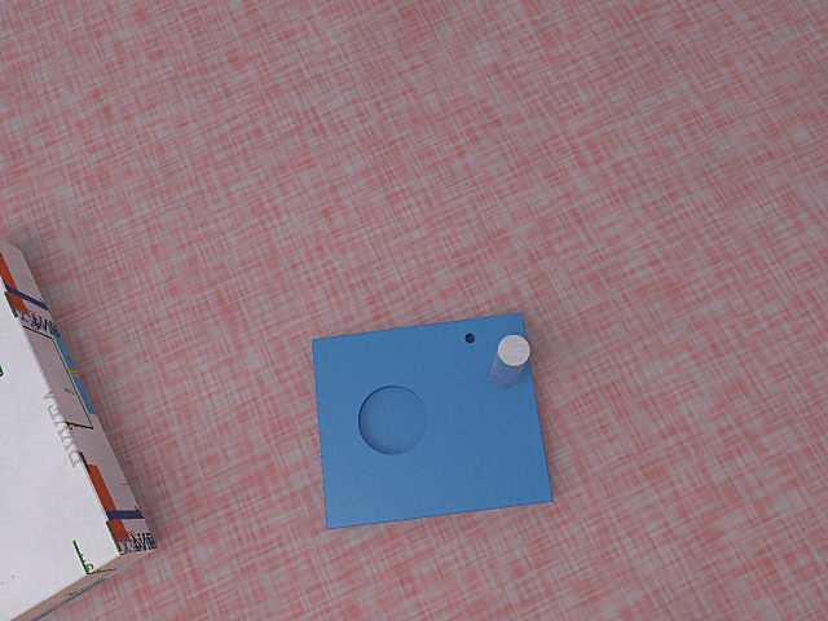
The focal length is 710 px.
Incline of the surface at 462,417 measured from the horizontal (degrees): 0°
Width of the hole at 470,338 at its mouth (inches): 0.2 in
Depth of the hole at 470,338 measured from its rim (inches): 0.3 in
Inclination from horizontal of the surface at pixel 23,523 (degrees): 0°
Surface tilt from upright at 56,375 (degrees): 0°
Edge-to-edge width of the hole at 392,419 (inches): 1.3 in
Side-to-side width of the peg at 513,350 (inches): 0.5 in
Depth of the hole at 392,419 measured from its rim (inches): 0.2 in
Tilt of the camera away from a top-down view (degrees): 16°
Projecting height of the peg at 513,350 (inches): 2.3 in
